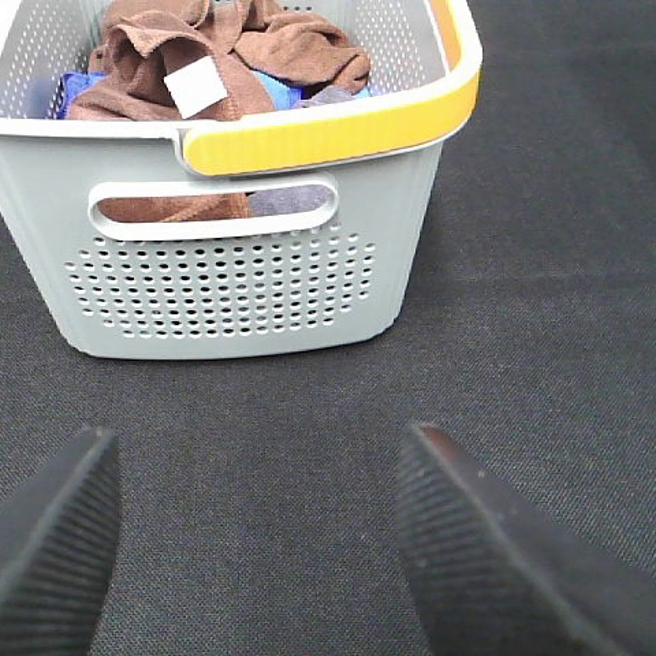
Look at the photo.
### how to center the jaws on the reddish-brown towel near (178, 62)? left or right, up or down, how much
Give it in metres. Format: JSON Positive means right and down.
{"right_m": -0.042, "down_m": -0.060}

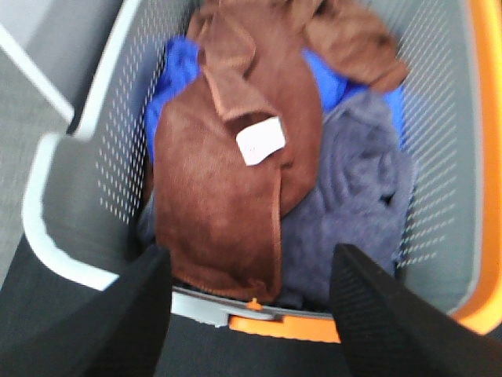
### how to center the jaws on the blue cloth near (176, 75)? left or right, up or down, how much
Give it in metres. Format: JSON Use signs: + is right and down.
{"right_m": -0.066, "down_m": -0.026}

